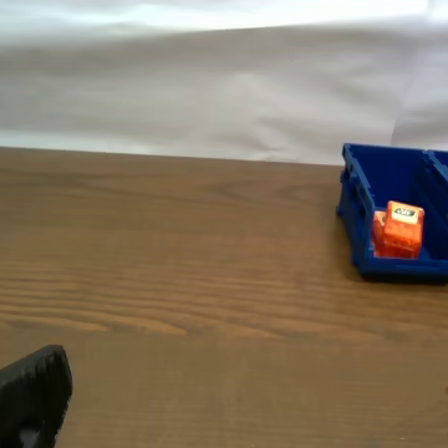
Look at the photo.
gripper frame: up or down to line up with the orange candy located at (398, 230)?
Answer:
down
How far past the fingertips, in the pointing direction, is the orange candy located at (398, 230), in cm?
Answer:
28.5
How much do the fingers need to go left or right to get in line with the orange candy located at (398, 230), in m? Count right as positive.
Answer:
0.120
